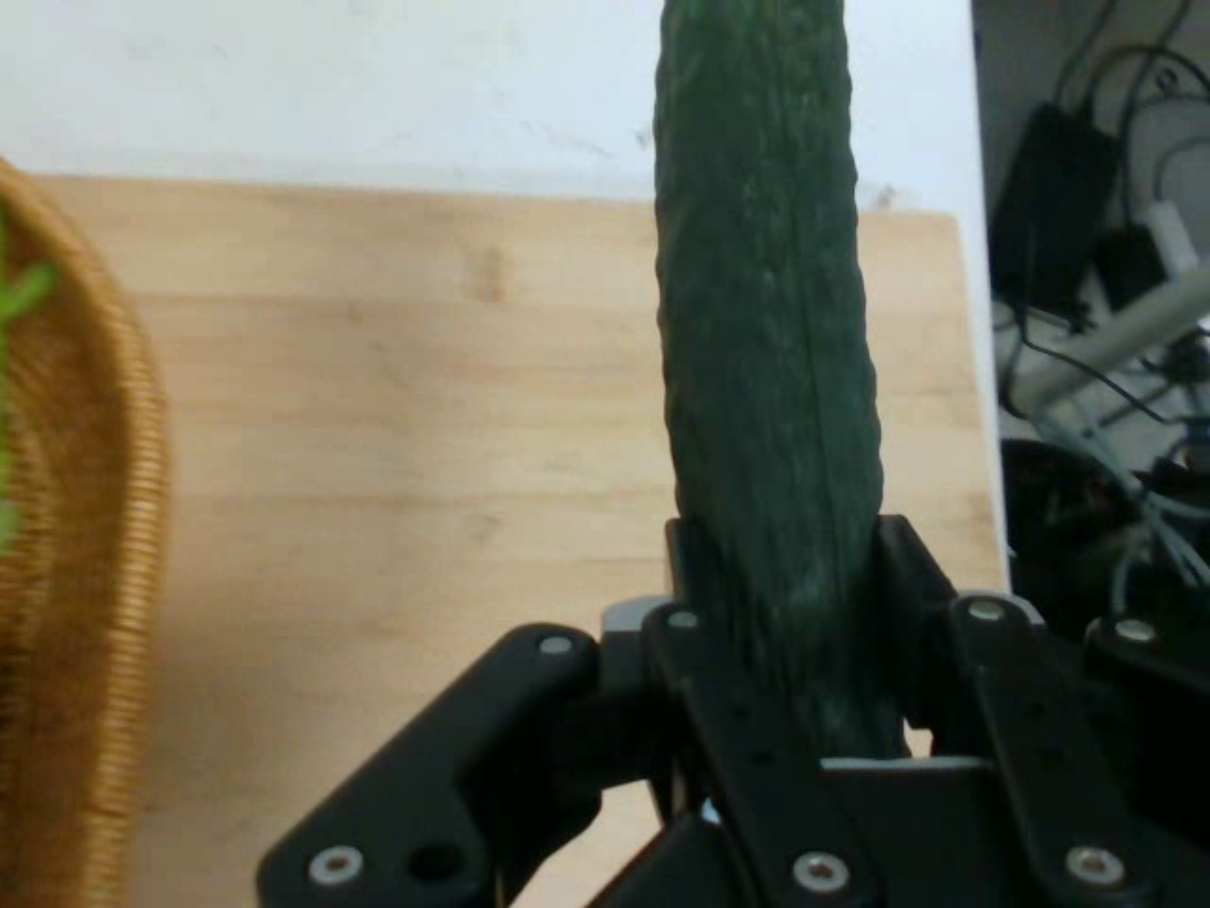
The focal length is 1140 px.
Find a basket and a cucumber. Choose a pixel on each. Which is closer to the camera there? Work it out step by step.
Basket: pixel (82, 562), depth ≈ 35.7 cm
Cucumber: pixel (770, 415), depth ≈ 18.7 cm
Depths: 18.7 < 35.7
Closer to the camera: cucumber
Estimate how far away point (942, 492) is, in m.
0.428
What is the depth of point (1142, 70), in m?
1.226
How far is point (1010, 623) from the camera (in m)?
0.144
